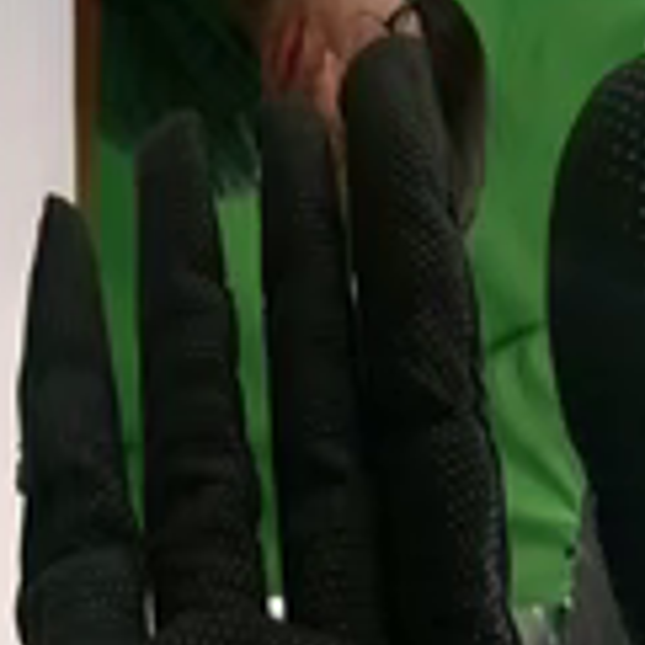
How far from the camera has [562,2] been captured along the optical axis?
1409mm

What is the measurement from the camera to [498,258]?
146.3 centimetres

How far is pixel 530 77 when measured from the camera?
1417 millimetres

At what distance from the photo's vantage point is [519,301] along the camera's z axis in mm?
1480

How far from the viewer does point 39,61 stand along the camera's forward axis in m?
0.333

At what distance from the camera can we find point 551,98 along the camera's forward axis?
142.4cm
